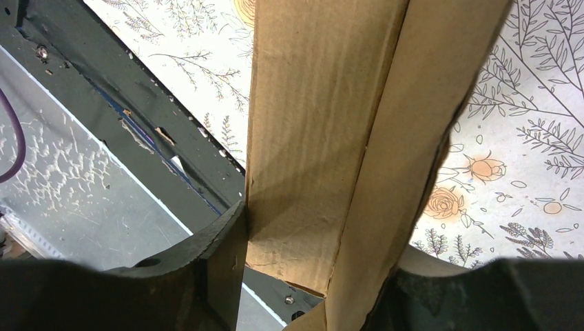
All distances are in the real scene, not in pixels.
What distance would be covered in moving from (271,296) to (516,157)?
0.904 feet

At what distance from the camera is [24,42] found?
0.292 meters

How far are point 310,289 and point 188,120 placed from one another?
0.189m

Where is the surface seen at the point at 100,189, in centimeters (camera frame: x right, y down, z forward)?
(-24.3, 2.6, 37.1)

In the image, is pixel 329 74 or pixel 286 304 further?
pixel 286 304

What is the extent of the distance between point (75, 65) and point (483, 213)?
0.374 meters

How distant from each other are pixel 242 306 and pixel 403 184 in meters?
0.369

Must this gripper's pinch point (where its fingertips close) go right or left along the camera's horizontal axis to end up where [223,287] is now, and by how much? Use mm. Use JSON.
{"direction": "left", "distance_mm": 21}

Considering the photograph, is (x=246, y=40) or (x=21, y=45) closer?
(x=246, y=40)

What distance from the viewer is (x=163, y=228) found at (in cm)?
36.0

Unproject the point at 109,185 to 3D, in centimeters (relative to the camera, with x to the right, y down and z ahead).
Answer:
(-22.6, 2.1, 36.0)

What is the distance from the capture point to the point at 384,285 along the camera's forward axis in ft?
0.223

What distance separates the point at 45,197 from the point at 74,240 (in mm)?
81

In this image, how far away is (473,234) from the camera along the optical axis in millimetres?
215

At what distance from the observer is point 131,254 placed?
421 millimetres

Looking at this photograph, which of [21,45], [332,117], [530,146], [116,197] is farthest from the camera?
[116,197]

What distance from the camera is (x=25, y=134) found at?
376mm

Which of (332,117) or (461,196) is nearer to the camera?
(332,117)

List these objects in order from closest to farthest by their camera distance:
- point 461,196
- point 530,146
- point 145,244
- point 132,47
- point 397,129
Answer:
point 397,129, point 530,146, point 461,196, point 132,47, point 145,244

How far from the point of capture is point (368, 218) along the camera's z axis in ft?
0.289

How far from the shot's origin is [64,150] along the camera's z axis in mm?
360

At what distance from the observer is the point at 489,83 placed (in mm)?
167

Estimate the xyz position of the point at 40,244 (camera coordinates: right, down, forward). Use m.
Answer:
(-0.464, 0.138, 0.537)

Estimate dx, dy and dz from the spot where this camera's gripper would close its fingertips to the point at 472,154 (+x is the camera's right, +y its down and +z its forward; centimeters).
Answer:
(11.4, -2.7, 4.0)

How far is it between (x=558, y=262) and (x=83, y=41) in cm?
34.4

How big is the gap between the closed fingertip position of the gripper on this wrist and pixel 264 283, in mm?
220

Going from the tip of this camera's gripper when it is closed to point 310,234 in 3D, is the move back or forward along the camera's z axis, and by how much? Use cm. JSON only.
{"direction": "back", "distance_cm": 2.4}
